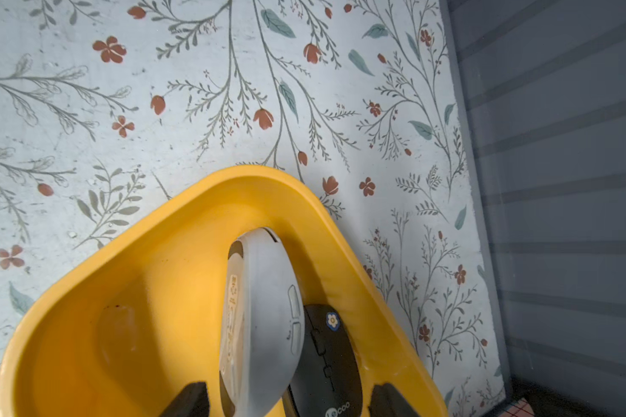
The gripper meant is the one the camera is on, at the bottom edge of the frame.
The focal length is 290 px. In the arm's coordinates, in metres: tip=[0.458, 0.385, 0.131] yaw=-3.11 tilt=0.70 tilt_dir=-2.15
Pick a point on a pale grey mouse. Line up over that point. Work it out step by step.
Pale grey mouse: pixel (263, 329)
Where the gripper would land: (250, 355)
Gap right in the picture ≈ 0.006 m
Gap up in the picture ≈ 0.012 m
Picture right, in the arm's axes = (cos(yaw), sin(yaw)) = (cos(-3.11), sin(-3.11)) = (-1.000, -0.032)
Picture up, in the arm's axes = (-sin(yaw), cos(yaw)) = (0.032, -1.000)
Move = gap right * picture right + gap up * picture up = 0.006 * (-1.000, -0.032) + 0.012 * (0.032, -1.000) = (-0.006, -0.012) m
New position = tip + move = (0.458, 0.385) + (-0.006, -0.012) = (0.452, 0.373) m
Length of the move = sqrt((-0.006)^2 + (-0.012)^2) = 0.013 m
Already lined up (within 0.02 m)? 0.013 < 0.02, so yes
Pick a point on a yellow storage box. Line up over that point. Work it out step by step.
Yellow storage box: pixel (162, 215)
Where the gripper would land: (250, 355)
Gap right in the picture ≈ -0.041 m
Gap up in the picture ≈ 0.062 m
Picture right, in the arm's axes = (cos(yaw), sin(yaw)) = (cos(-3.11), sin(-3.11)) = (-1.000, -0.032)
Picture up, in the arm's axes = (-sin(yaw), cos(yaw)) = (0.032, -1.000)
Move = gap right * picture right + gap up * picture up = -0.041 * (-1.000, -0.032) + 0.062 * (0.032, -1.000) = (0.043, -0.061) m
New position = tip + move = (0.458, 0.385) + (0.043, -0.061) = (0.501, 0.324) m
Length of the move = sqrt(0.043^2 + (-0.061)^2) = 0.075 m
Already lined up (within 0.02 m)? 0.075 >= 0.02, so no
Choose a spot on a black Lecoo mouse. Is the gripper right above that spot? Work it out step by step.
Black Lecoo mouse: pixel (325, 373)
Where the gripper would land: (250, 355)
Gap right in the picture ≈ 0.063 m
Gap up in the picture ≈ -0.026 m
Picture right, in the arm's axes = (cos(yaw), sin(yaw)) = (cos(-3.11), sin(-3.11)) = (-1.000, -0.032)
Picture up, in the arm's axes = (-sin(yaw), cos(yaw)) = (0.032, -1.000)
Move = gap right * picture right + gap up * picture up = 0.063 * (-1.000, -0.032) + (-0.026) * (0.032, -1.000) = (-0.064, 0.024) m
New position = tip + move = (0.458, 0.385) + (-0.064, 0.024) = (0.394, 0.409) m
Length of the move = sqrt((-0.064)^2 + 0.024^2) = 0.068 m
Lined up (within 0.02 m)? 0.068 >= 0.02, so no
